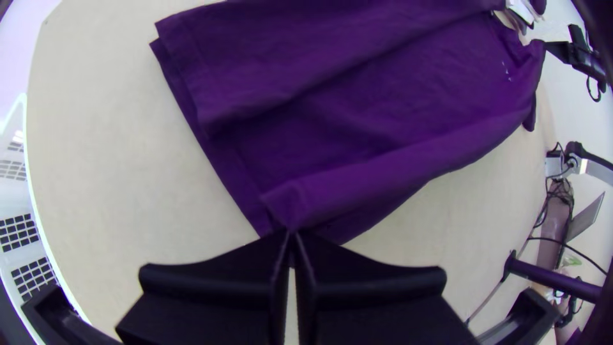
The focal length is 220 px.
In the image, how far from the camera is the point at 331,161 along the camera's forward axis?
163 millimetres

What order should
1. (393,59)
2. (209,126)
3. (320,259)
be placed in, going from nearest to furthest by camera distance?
(320,259) < (209,126) < (393,59)

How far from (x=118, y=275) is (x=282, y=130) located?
199 mm

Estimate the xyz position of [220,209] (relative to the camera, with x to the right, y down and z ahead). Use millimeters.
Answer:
(-52, 25, 156)

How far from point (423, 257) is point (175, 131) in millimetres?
257

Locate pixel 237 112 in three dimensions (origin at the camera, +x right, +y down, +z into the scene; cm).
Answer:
(-3.6, -4.4, 14.3)

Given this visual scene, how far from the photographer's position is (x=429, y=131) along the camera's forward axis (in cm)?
17.8

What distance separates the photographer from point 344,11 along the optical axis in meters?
0.157

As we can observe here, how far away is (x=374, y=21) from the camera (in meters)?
0.159

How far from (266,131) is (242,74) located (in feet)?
0.156

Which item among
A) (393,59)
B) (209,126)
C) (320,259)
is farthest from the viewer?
(393,59)

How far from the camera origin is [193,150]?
5.99 inches

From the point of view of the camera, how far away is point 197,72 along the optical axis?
0.142 metres

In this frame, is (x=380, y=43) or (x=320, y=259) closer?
(x=320, y=259)

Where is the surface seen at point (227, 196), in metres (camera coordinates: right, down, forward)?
(-0.047, 0.015, 0.157)

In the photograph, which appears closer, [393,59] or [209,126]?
[209,126]

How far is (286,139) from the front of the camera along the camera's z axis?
15.8 centimetres

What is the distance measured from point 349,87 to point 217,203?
0.137 meters

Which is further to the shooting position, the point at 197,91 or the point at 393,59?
the point at 393,59

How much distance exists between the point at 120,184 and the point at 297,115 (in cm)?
15.6

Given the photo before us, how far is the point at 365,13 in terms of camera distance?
6.26 inches

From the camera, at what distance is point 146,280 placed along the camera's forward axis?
37mm

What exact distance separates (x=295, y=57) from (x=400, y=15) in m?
0.132
